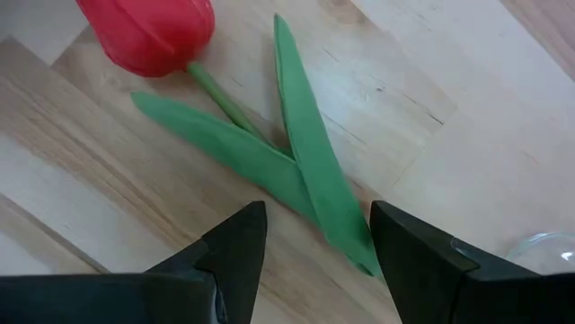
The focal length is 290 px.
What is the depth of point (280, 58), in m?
0.099
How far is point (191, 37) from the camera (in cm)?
8.6
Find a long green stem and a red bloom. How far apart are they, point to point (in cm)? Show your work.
Long green stem: pixel (194, 68), depth ~ 10.0 cm
Red bloom: pixel (153, 31), depth ~ 8.0 cm
Gap in the image plane ~ 0.6 cm
Depth gap = 10.0 - 8.0 = 2.0 cm
Total distance = sqrt(gap in the image plane**2 + depth gap**2) = sqrt(0.6**2 + 2.0**2) = 2.1 cm
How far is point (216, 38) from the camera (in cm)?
10.6
